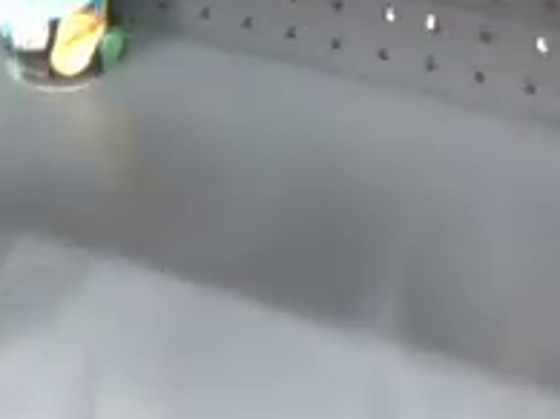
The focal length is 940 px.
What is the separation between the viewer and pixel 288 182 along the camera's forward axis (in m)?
0.462

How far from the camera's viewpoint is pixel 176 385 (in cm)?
39.5

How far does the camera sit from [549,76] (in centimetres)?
46.9

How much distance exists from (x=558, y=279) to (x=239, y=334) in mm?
144

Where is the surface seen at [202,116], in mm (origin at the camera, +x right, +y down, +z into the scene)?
(-40, -49, 490)

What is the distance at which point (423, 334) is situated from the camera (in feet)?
1.335

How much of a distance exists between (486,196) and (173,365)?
0.170 m

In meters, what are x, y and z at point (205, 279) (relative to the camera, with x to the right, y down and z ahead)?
(-0.034, 0.031, 0.428)

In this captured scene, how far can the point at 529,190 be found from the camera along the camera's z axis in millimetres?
456

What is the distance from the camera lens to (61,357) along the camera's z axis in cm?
40.6

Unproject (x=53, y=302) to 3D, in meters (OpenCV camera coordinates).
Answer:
(-0.102, 0.042, 0.424)

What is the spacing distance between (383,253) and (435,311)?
0.123ft

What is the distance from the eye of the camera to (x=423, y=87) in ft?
1.628

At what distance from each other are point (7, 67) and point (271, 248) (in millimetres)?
196

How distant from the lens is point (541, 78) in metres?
0.471

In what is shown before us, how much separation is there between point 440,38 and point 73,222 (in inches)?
8.04

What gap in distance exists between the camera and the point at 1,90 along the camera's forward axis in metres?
0.510

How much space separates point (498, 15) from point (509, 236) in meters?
0.108
